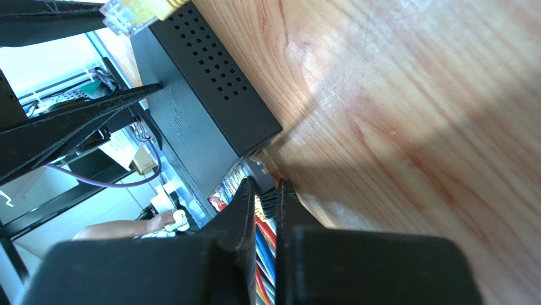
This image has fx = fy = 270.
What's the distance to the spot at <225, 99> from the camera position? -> It's 0.120 m away.
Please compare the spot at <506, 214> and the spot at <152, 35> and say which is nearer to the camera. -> The spot at <506, 214>, by the look of it.
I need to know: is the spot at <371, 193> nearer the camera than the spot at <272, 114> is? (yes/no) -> yes
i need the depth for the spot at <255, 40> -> I'd say 0.105 m.
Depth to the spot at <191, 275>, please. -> Around 0.031 m.
